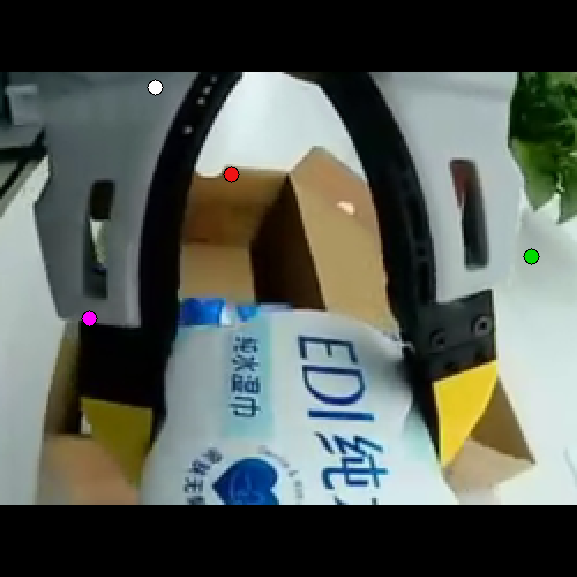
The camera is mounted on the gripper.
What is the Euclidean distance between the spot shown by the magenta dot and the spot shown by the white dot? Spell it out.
Six centimetres.
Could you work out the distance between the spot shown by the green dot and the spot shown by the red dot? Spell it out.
Forty-eight centimetres.
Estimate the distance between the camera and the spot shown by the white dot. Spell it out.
Eight centimetres.
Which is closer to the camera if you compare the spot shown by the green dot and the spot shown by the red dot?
The spot shown by the red dot.
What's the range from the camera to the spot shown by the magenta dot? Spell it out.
Ten centimetres.
